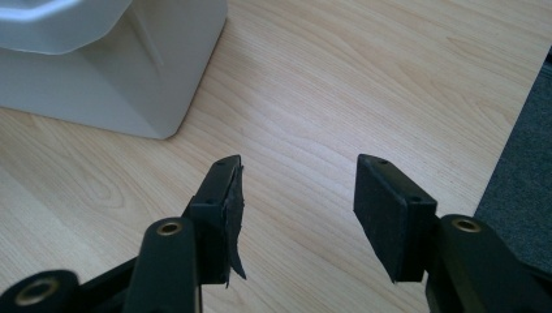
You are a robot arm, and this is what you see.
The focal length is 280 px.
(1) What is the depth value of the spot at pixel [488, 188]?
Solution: 0.888 m.
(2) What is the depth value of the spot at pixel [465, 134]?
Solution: 0.229 m.
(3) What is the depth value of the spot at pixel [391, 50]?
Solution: 0.265 m.
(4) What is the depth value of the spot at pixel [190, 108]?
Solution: 0.249 m.
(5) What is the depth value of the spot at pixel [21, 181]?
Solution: 0.227 m.
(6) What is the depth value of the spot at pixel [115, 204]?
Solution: 0.218 m.
